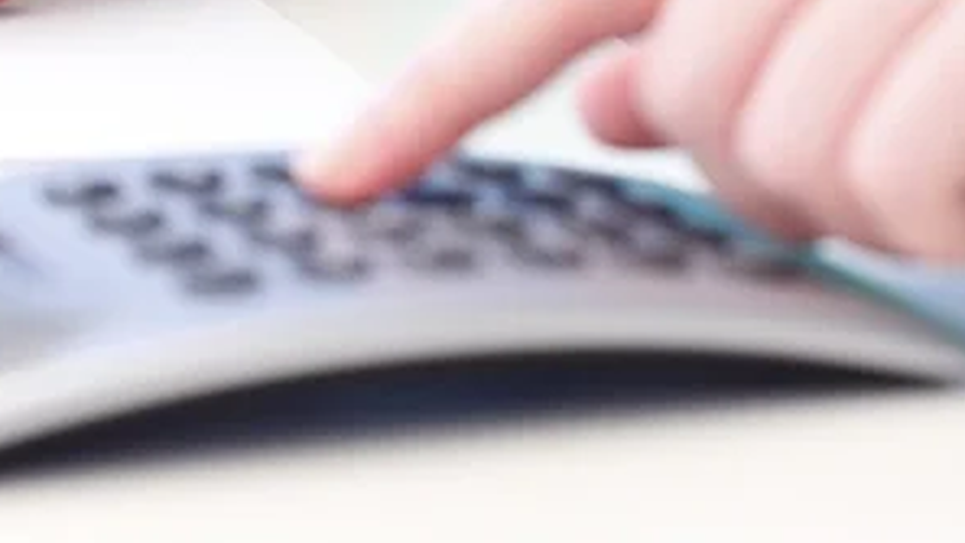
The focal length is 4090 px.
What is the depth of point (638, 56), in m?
0.54
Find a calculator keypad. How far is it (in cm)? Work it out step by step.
Position in the image: (398, 225)
Endpoints: (47, 199), (787, 264)
Span in the image = √((787 - 47)² + (264 - 199)²) = 743 px
True span ≈ 9.3 cm
Distance = focal length · true span / span in the image = 4090 · 9.3 / 743 = 51.2 cm
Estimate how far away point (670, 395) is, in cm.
50.3
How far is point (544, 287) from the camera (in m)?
0.49
